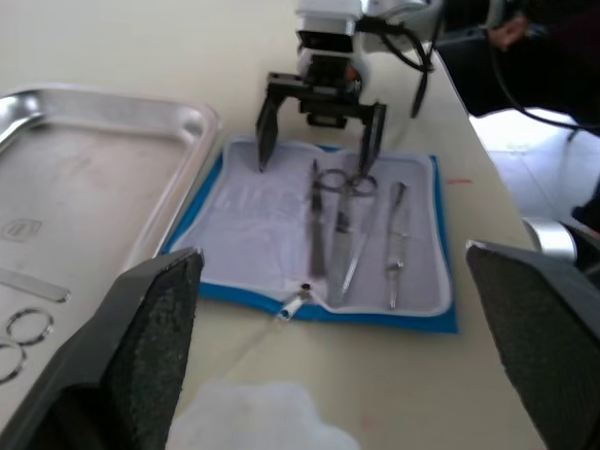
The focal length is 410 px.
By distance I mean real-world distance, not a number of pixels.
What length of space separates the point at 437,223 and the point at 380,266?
5.9cm

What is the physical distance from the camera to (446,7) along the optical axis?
13.40 inches

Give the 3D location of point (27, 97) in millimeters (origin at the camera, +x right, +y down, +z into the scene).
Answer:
(-238, -111, 346)

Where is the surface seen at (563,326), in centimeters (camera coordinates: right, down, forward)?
(4.3, 1.7, 6.6)

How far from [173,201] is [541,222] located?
350 millimetres

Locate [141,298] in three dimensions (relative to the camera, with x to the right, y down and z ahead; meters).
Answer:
(-0.027, 0.012, 0.068)

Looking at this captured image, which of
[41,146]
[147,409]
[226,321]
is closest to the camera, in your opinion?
[147,409]

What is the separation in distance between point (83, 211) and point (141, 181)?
4.9 cm

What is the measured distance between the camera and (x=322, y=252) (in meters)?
0.269

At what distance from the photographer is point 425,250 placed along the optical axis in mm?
271

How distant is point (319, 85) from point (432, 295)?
0.186 m

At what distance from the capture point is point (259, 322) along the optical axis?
9.38 inches

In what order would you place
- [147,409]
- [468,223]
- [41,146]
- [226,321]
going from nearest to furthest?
[147,409] → [226,321] → [468,223] → [41,146]

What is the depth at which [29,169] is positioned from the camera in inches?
13.52

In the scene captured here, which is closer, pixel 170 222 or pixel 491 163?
pixel 170 222

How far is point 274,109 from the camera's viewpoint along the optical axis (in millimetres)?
329

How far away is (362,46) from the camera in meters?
0.326

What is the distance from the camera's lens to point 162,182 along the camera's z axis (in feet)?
1.072

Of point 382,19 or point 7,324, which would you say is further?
point 382,19

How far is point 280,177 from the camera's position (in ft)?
1.047

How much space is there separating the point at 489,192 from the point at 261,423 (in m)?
0.239

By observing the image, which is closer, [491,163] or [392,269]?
[392,269]

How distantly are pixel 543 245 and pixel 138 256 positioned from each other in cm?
35.8
